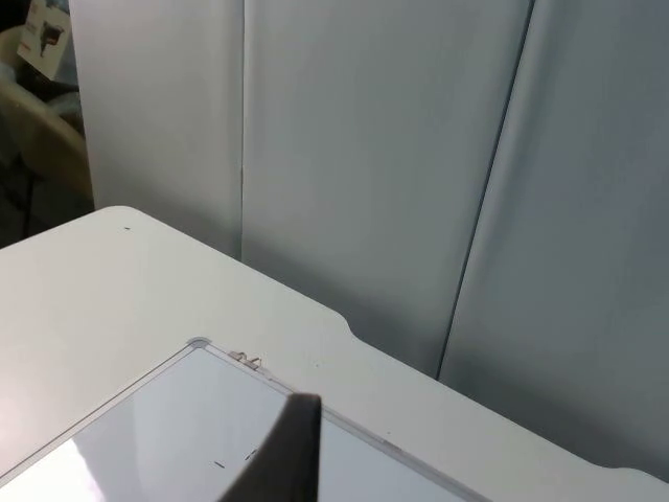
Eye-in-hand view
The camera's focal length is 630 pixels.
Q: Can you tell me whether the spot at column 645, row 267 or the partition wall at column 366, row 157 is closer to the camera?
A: spot at column 645, row 267
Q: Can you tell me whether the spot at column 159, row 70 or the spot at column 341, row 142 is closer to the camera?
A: spot at column 341, row 142
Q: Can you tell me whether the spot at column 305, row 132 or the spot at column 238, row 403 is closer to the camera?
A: spot at column 238, row 403
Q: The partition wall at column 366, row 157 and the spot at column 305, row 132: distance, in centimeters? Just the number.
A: 10.5
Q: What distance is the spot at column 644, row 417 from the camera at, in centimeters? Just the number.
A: 74.4
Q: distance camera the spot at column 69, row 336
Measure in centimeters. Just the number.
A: 82.4
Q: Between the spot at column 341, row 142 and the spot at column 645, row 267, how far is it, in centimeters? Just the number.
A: 39.8
